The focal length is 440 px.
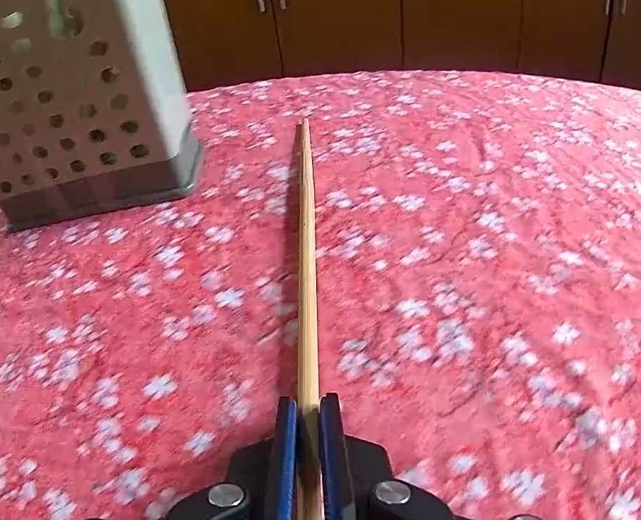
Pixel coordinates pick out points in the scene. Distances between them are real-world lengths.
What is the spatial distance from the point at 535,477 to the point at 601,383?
0.145ft

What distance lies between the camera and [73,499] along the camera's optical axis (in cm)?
10.9

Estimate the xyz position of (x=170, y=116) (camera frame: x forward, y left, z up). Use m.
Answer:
(0.197, 0.072, 0.071)

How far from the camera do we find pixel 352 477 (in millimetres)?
79

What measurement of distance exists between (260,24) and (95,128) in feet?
3.767

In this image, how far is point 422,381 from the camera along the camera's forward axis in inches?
5.23

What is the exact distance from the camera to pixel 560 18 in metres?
1.144

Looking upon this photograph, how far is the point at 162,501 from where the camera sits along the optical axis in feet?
0.358

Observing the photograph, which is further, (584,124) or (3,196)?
(584,124)

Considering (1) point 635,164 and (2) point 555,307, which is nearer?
(2) point 555,307

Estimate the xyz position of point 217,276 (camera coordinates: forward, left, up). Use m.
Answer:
(0.174, 0.042, -0.006)

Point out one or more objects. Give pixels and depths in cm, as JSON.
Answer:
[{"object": "holder", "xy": [54, 81], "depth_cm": 16.0}]

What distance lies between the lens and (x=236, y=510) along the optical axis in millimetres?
67

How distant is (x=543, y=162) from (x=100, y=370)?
24.0cm

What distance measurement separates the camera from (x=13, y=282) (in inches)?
7.29

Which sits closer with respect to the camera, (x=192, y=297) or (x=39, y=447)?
(x=39, y=447)

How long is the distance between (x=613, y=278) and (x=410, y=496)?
0.473ft

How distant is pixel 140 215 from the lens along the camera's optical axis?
0.690ft
